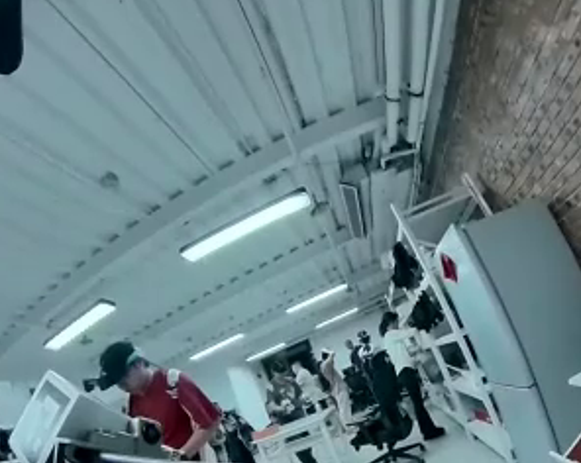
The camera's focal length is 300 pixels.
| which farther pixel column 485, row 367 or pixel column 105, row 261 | pixel column 105, row 261 |
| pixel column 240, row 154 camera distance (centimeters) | 264 |
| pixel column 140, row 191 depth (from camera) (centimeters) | 253 |
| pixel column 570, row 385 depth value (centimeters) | 92 |
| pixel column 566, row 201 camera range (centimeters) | 125 |
